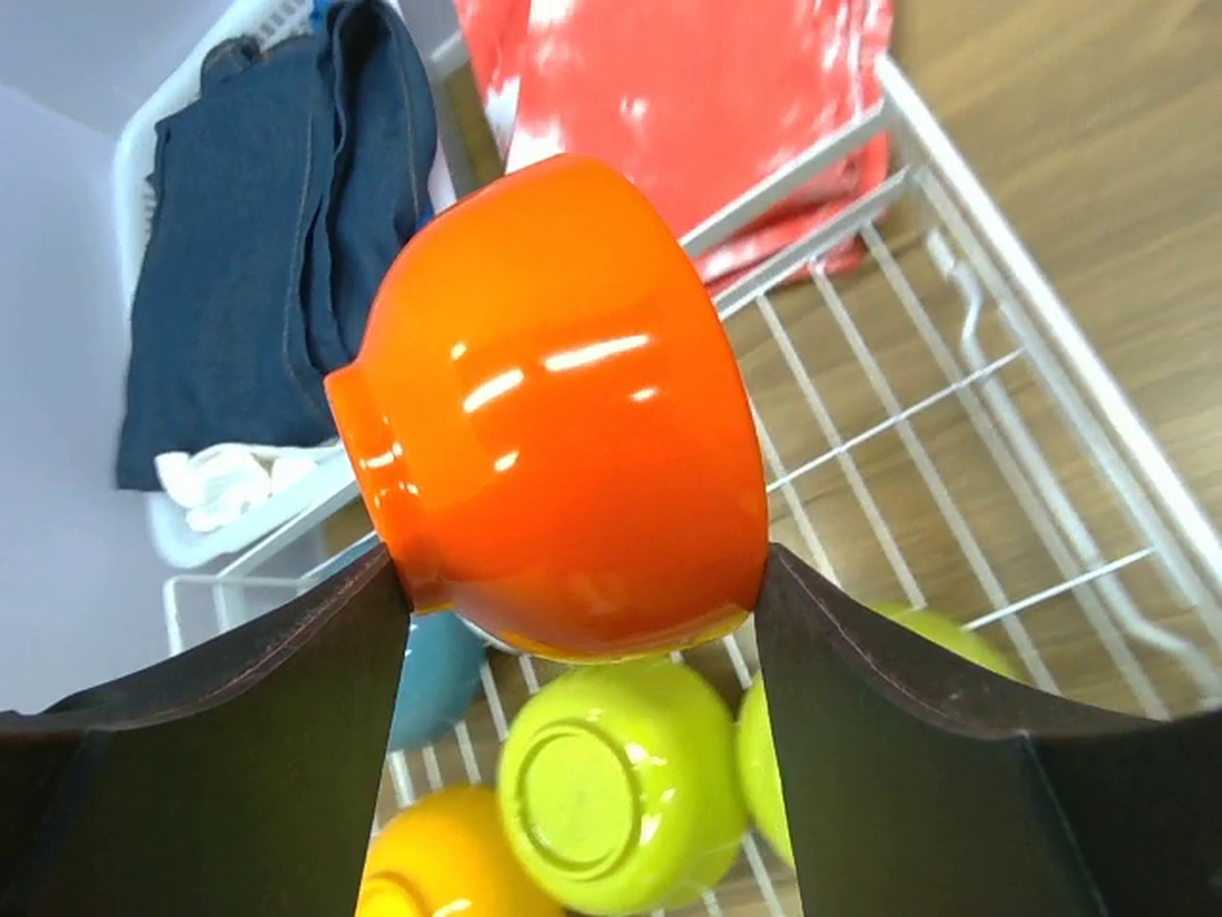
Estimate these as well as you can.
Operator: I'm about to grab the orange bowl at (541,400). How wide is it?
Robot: About 0.066 meters
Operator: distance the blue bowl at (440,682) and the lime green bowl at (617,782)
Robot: About 0.121 meters
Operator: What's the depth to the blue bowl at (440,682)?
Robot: About 0.368 meters
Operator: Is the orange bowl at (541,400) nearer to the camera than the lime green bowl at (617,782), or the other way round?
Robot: The orange bowl
